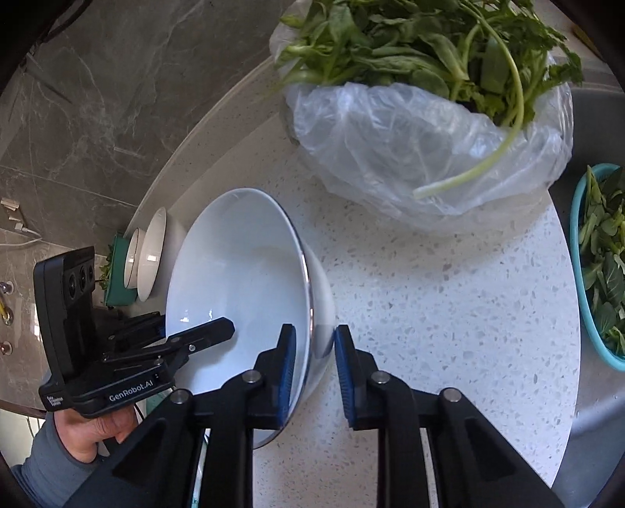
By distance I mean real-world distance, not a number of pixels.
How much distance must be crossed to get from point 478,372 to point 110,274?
0.622 metres

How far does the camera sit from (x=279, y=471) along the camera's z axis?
0.481 ft

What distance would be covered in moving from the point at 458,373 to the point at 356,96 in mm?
134

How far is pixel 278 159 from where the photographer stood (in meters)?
0.215

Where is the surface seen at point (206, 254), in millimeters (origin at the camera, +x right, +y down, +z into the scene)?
(-85, -13, 176)

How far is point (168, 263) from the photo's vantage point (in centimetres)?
22.4

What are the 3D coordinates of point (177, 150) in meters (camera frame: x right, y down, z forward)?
(-0.203, -0.181, 0.283)

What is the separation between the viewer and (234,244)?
0.171 m

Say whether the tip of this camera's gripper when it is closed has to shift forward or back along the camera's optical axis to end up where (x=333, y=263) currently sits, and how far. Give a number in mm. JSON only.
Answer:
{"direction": "forward", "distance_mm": 26}

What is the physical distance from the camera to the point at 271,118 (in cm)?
24.5

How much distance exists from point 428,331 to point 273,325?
10.9 centimetres

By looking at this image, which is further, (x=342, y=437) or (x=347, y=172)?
(x=342, y=437)

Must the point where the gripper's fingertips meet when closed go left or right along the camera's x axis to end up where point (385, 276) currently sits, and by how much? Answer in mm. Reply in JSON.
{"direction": "right", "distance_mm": 40}

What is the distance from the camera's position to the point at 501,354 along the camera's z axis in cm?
8.5

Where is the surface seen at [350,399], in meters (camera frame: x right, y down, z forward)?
(0.012, 0.044, 0.072)

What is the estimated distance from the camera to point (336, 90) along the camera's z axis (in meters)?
0.077

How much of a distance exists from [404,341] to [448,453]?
2.96 inches

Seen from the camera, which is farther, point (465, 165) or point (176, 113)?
point (176, 113)

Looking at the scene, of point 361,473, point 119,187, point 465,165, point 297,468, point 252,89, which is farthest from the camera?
point 119,187

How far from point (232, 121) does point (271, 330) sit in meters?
0.252

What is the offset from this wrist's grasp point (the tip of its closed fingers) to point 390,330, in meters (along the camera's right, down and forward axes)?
(0.042, -0.003, -0.005)

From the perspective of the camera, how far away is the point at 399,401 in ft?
0.212

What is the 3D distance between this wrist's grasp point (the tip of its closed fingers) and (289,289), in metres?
0.049

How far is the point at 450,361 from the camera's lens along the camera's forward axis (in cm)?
10.1

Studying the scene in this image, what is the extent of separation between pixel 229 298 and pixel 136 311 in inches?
19.40

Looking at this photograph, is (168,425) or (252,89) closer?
(168,425)

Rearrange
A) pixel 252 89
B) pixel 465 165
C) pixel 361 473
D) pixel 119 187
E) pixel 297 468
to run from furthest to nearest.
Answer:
1. pixel 119 187
2. pixel 252 89
3. pixel 297 468
4. pixel 361 473
5. pixel 465 165
